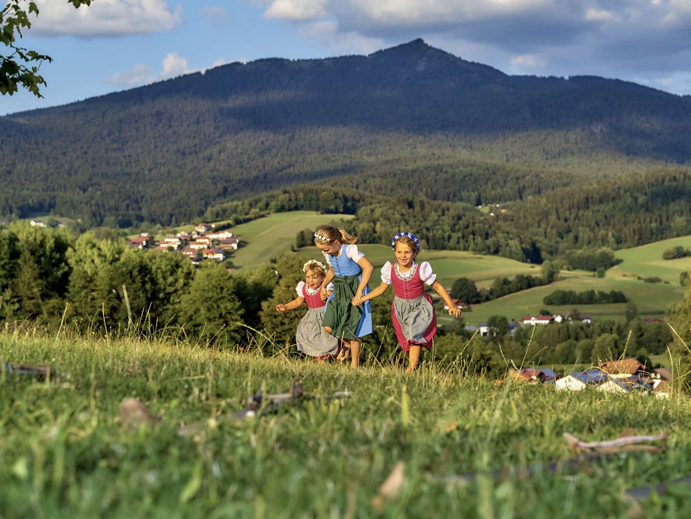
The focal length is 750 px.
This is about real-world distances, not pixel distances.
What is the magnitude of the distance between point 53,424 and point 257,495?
1311mm

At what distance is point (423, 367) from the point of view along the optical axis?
8.43 meters

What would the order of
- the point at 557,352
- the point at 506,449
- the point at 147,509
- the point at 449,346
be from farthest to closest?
the point at 557,352 > the point at 449,346 > the point at 506,449 > the point at 147,509

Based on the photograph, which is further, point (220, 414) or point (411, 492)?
point (220, 414)

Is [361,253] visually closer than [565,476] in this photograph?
No

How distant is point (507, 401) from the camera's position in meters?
5.79

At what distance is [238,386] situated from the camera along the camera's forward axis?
209 inches

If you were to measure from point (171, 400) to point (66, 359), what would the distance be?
6.01 feet

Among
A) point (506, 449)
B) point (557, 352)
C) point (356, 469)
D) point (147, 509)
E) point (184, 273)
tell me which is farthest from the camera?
point (557, 352)

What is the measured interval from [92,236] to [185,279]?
387 inches

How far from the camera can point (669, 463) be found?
159 inches

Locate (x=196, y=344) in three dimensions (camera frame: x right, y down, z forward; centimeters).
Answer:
(-186, 107, 942)

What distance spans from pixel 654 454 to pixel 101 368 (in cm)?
382

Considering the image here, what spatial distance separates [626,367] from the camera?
364 inches

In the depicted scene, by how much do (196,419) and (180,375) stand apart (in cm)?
158

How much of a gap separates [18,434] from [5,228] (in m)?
50.0

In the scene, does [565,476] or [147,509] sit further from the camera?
[565,476]

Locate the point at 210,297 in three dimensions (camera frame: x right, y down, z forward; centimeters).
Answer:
(-794, 225, 4434)

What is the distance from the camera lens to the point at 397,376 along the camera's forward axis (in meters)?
7.42

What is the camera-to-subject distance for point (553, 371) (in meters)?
9.80

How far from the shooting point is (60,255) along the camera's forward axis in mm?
49625

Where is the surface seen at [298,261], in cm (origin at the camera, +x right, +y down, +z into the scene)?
(-302, 14, 4800)

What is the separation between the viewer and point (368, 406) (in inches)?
195
